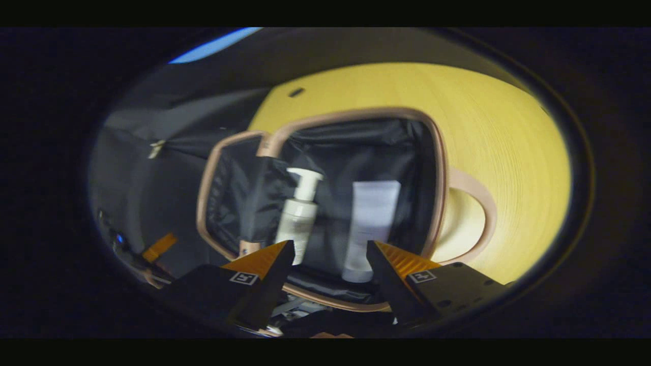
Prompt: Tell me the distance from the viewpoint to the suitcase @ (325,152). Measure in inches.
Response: 10.0 inches or so.

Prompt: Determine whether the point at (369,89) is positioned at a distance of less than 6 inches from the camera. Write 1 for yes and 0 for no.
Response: 0

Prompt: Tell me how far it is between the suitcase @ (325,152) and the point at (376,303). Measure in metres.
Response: About 0.276 metres.

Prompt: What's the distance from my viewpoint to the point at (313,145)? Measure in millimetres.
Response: The depth is 256 millimetres.

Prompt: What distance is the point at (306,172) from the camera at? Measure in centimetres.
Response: Roughly 24.3 centimetres from the viewpoint.

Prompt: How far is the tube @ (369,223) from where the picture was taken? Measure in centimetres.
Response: About 20.0 centimetres.

